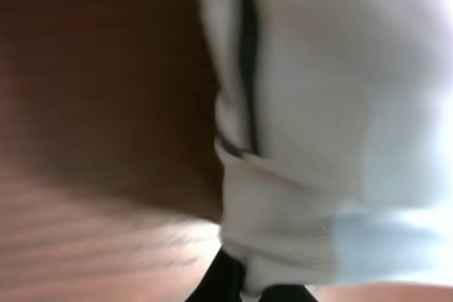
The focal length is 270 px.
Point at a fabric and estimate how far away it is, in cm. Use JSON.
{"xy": [344, 70], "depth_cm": 8.4}
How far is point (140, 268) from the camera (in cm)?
10.6
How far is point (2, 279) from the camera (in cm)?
9.9
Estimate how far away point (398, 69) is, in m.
0.087
